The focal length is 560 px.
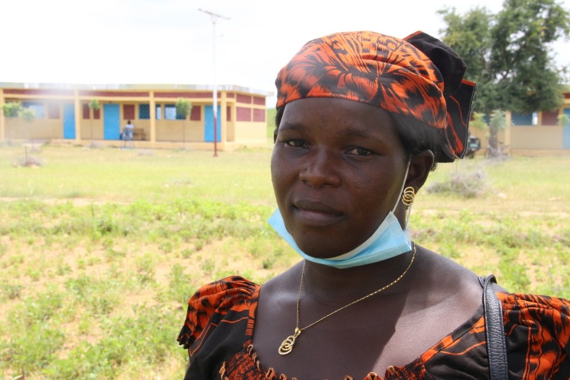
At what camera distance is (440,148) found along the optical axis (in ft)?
4.70

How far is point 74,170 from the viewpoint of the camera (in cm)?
1688

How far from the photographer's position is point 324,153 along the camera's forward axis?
1323mm

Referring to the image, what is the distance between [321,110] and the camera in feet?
4.35

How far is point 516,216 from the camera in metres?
8.77

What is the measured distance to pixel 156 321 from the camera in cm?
436

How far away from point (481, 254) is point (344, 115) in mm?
5446

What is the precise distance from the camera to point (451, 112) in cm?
148

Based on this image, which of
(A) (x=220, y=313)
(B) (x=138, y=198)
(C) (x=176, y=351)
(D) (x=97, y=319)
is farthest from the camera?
(B) (x=138, y=198)

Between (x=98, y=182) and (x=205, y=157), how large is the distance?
10315mm

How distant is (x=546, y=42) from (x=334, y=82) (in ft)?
80.4

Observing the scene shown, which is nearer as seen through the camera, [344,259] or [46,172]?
[344,259]

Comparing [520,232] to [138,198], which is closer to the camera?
[520,232]

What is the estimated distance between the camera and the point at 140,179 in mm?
14359

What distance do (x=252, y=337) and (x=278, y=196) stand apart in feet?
1.37

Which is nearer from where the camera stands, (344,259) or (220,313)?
(344,259)

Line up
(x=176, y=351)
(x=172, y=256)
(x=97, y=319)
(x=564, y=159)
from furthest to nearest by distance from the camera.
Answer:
(x=564, y=159) > (x=172, y=256) > (x=97, y=319) > (x=176, y=351)

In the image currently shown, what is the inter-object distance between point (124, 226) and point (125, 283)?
86.5 inches

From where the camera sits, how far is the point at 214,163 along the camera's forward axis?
2067 centimetres

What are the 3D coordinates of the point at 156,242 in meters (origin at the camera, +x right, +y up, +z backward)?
(-1.59, -0.64, -6.91)

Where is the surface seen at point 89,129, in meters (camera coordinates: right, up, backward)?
(-11.21, 3.47, -32.09)

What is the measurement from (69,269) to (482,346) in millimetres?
5389

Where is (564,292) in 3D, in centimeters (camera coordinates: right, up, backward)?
(223, -82, -445)
